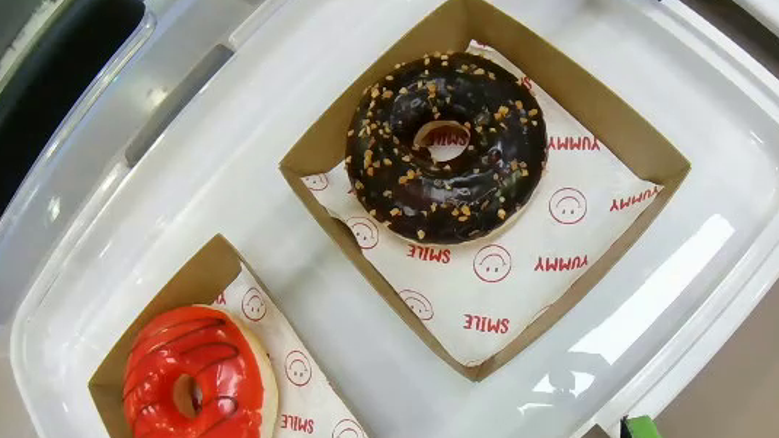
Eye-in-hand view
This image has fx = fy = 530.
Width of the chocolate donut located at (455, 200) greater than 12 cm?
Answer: No
